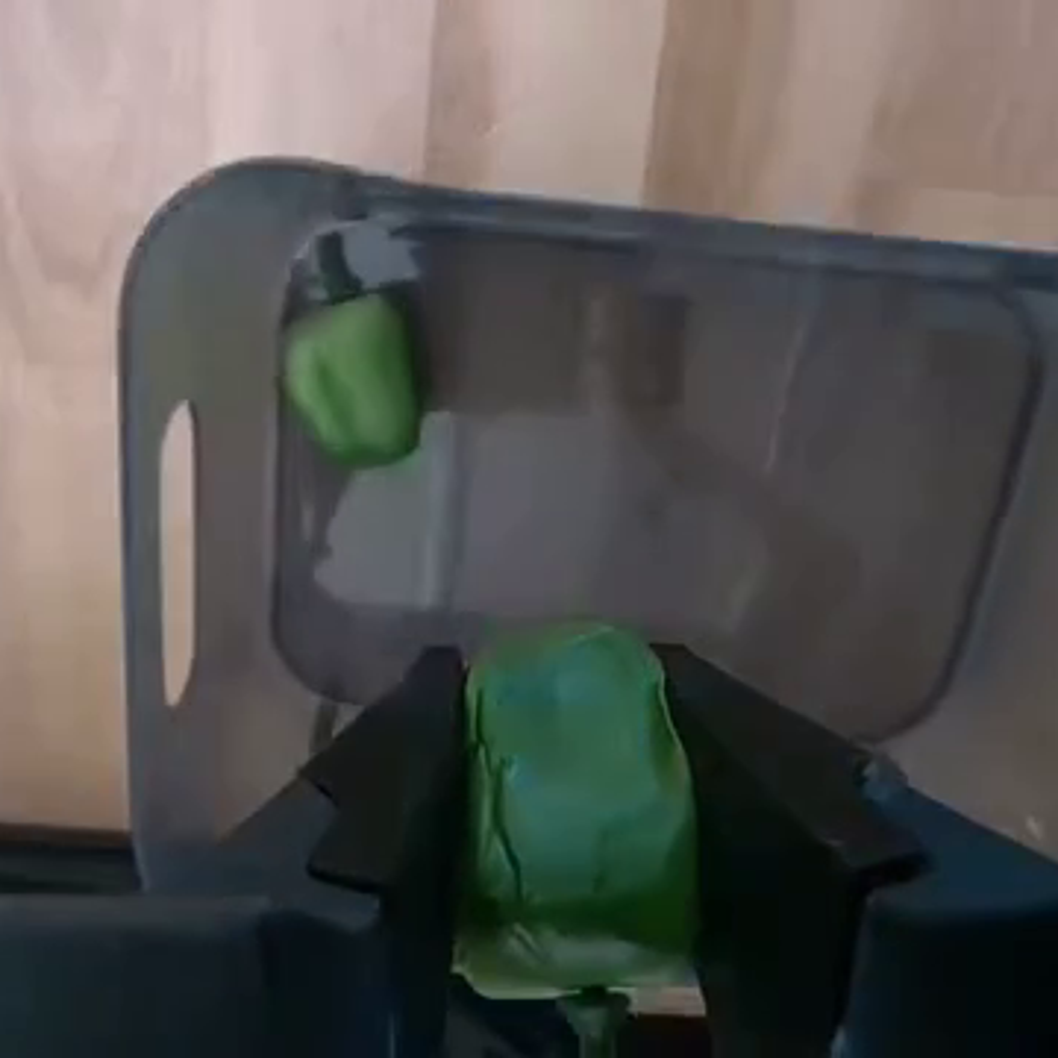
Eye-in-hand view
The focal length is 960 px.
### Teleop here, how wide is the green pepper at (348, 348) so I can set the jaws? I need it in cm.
2.6 cm wide.

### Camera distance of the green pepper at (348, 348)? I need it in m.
That's 0.193 m.

